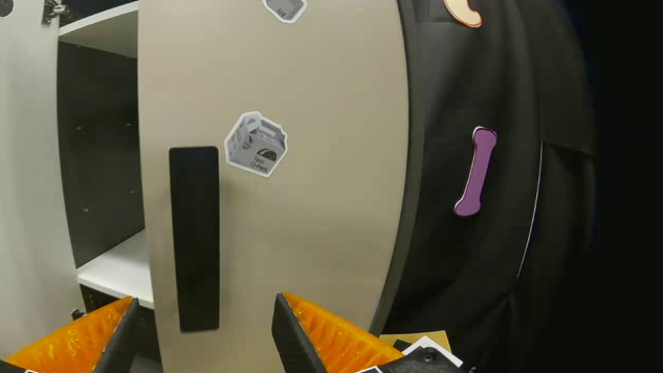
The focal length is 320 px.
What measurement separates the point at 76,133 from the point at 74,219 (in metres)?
0.174

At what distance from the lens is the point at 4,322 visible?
0.226 metres

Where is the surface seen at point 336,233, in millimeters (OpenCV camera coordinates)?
(7, 52, 322)

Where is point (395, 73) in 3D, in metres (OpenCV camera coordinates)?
(0.078, -0.127, 0.304)

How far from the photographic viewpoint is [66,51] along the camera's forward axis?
13.21 inches

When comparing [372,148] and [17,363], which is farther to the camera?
[372,148]

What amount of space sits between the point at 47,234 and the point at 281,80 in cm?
43.7

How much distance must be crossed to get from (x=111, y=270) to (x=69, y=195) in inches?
6.83

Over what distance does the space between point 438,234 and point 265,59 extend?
2.690ft

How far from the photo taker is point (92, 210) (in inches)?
17.67

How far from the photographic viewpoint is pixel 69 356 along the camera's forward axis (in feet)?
0.212

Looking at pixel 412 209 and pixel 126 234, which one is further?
pixel 126 234

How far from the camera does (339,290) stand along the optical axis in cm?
33.9

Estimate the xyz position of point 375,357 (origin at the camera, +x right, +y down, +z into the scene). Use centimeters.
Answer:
(2.5, 6.9, 10.1)

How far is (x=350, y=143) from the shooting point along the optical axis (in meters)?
0.307

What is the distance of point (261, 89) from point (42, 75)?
0.361 meters

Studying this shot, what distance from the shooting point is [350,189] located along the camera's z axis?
1.036 feet

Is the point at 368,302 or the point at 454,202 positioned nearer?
the point at 368,302

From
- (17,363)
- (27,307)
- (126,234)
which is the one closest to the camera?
(17,363)

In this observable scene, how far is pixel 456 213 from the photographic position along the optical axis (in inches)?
35.82

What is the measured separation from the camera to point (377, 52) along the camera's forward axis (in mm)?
296

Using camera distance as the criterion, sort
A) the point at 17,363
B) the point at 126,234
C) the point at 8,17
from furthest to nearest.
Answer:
the point at 126,234 → the point at 8,17 → the point at 17,363

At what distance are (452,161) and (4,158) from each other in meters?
1.022
